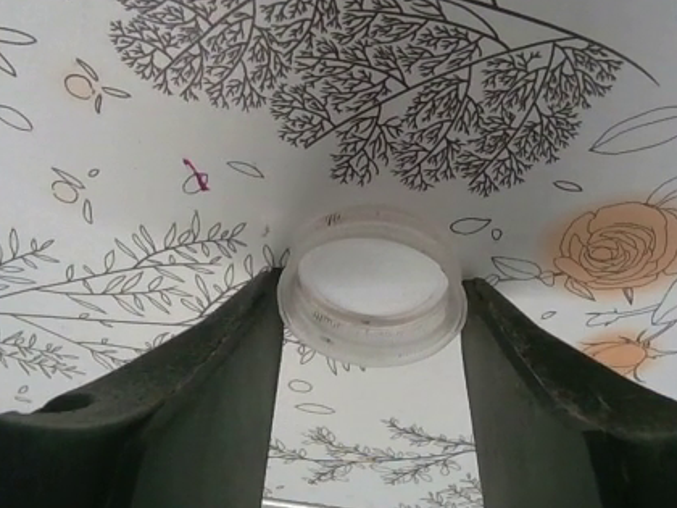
How far from the spot at (x=645, y=334) is the whitish cap near (x=373, y=289) in centimetres? Leave out the unit. 6.9
How far from the spot at (x=544, y=255) is the spot at (x=642, y=400) in centimetres? Leave out the unit. 6.8
How far from the spot at (x=637, y=39) is the spot at (x=113, y=58) in centimetres? Leave out the unit. 9.5
How far from the spot at (x=453, y=378) is the spot at (x=502, y=194) in centimetres? Leave out the unit. 6.4
I want the depth gap: how far behind the spot at (x=637, y=39) is the spot at (x=645, y=334) in centimetres? Leave out the unit. 5.1
How far does the spot at (x=502, y=194) lie from the point of view of this shot in centimetres? Leave out the unit. 13.0
